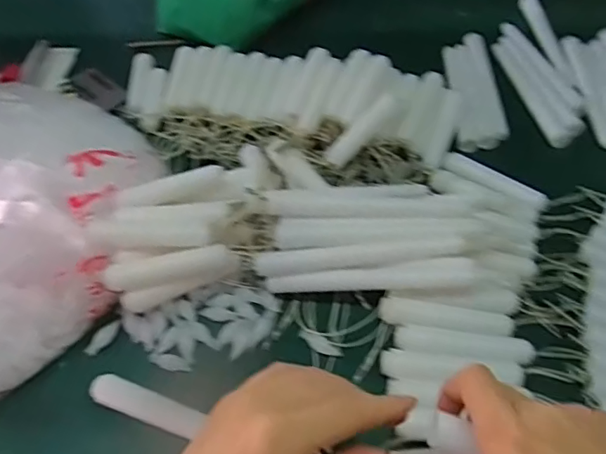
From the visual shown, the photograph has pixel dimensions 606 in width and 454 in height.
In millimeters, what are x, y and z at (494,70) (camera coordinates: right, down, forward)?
(192, -157, 542)

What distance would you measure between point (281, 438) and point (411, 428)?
13.1cm

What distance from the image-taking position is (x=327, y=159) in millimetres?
447

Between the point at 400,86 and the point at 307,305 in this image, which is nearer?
the point at 307,305

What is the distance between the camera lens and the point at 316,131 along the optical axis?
0.479m

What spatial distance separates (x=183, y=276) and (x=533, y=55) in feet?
1.347

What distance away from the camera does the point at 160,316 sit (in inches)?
16.13

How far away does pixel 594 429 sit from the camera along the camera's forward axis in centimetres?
22.5

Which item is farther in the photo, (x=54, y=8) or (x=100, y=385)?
(x=54, y=8)

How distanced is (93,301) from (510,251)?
1.021ft

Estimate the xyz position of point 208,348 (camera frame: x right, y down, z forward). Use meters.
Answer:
(-0.068, 0.088, 0.390)

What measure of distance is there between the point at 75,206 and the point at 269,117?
0.190 meters

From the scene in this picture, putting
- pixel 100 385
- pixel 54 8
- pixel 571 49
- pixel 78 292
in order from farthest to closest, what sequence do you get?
pixel 54 8 > pixel 571 49 > pixel 78 292 > pixel 100 385

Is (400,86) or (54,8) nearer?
(400,86)

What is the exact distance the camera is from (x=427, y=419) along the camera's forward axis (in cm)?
32.6

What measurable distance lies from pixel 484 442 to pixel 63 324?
306 millimetres

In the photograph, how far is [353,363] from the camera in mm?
372

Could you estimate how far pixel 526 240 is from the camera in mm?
404

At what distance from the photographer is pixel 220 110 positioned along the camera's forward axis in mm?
516

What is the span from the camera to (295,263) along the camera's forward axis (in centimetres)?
39.9

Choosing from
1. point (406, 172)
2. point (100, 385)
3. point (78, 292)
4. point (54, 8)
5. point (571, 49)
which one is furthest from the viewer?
point (54, 8)

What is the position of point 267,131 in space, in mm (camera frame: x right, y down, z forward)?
(-33, -88, 500)

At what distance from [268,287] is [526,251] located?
19.2cm
